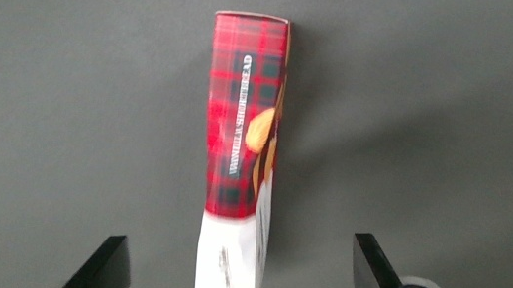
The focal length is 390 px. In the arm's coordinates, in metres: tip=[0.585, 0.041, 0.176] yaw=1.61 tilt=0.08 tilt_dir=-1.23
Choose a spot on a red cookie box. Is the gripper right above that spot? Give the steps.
Red cookie box: at (243, 199)
Going straight down, the gripper lands at: (254, 181)
Error right in the image ≈ -0.006 m
Error up in the image ≈ -0.011 m
Image right, in the arm's axes = (cos(yaw), sin(yaw)) = (cos(1.61), sin(1.61)) = (-0.039, 0.999)
Image up, in the arm's axes = (-sin(yaw), cos(yaw)) = (-0.999, -0.039)
Move = error right · image right + error up · image up = -0.006 · (-0.039, 0.999) + (-0.011) · (-0.999, -0.039) = (0.011, -0.006) m
Target = tip + move = (0.585, 0.041) + (0.011, -0.006) = (0.596, 0.035) m
Length of the move = √(0.011² + (-0.006)²) = 0.013 m
Lined up (within 0.02 m)? 0.013 < 0.02, so yes
